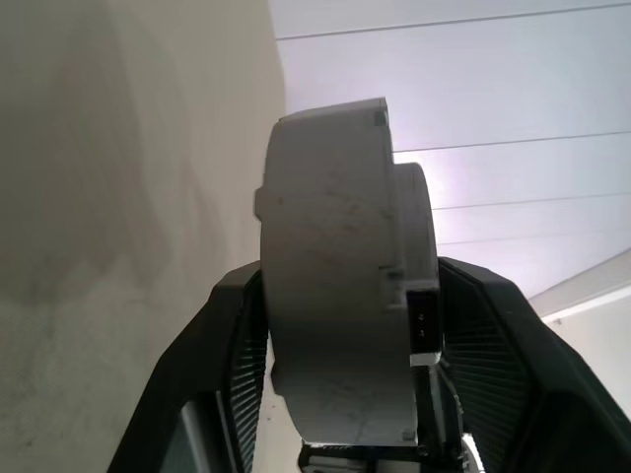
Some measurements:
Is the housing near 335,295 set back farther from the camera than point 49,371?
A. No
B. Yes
A
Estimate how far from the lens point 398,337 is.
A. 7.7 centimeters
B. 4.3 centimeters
A
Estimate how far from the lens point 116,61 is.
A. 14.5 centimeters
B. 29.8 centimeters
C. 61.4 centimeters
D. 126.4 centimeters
A
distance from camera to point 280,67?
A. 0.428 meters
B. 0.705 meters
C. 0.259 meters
B
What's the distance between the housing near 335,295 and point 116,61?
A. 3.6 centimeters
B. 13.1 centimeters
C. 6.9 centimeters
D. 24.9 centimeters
B
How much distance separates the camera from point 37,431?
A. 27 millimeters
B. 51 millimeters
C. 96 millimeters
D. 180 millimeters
C
